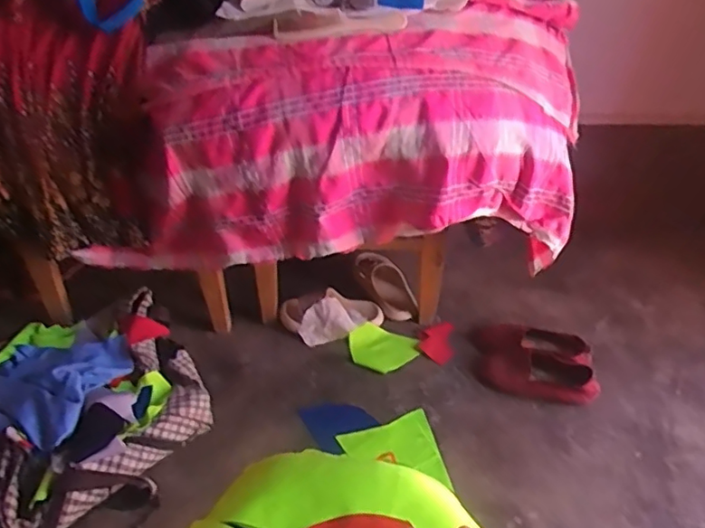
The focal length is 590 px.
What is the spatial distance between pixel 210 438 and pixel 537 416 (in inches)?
24.91

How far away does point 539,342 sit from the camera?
1.250 meters

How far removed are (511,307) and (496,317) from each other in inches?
1.71

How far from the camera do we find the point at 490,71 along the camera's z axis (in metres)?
0.918

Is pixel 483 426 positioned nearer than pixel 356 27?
No

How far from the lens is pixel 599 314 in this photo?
54.43 inches

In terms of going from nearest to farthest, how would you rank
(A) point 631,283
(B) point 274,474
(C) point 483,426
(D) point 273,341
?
(B) point 274,474
(C) point 483,426
(D) point 273,341
(A) point 631,283

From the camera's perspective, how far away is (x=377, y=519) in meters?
0.540

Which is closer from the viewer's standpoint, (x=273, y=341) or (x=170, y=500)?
(x=170, y=500)

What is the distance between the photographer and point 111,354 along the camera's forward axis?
112.0 cm

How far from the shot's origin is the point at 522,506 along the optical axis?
104.3 centimetres

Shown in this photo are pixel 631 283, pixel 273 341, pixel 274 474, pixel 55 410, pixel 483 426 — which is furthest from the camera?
pixel 631 283

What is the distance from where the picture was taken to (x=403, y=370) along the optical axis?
1.243 m

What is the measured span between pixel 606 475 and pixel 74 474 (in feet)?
3.025

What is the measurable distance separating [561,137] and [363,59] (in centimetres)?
35.4

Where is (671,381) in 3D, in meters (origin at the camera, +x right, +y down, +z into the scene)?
(0.670, 0.248, 1.266)

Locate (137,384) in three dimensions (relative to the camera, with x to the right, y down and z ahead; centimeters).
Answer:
(-40.8, 22.9, 110.1)

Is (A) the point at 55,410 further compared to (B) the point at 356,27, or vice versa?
(A) the point at 55,410

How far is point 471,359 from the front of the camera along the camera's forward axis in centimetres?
125.5

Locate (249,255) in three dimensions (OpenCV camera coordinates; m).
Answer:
(-0.182, -0.015, 1.032)

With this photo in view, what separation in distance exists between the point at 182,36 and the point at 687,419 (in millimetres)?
1181

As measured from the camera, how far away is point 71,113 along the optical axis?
93.0cm

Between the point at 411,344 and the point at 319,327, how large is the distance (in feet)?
0.675
